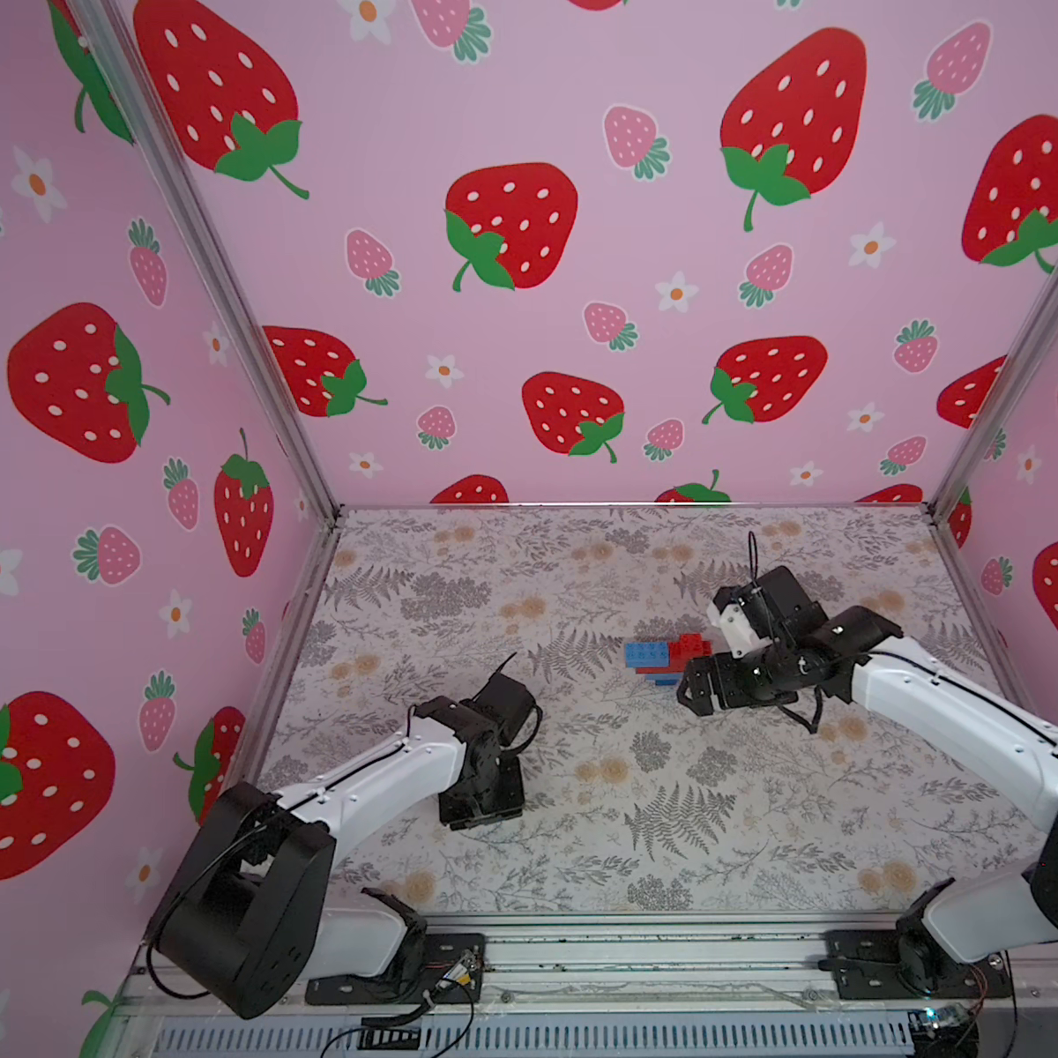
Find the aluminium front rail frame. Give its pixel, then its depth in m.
(846, 985), 0.739 m
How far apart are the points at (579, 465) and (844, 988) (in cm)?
86.8
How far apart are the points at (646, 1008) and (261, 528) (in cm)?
88.5
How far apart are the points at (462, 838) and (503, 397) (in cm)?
69.3
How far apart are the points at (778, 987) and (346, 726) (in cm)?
66.8
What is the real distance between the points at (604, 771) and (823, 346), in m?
0.74
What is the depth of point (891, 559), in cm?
116.2
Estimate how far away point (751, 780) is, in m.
0.90
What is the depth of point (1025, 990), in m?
0.74
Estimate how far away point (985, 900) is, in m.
0.56
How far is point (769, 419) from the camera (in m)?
1.12
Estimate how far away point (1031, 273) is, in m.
0.92
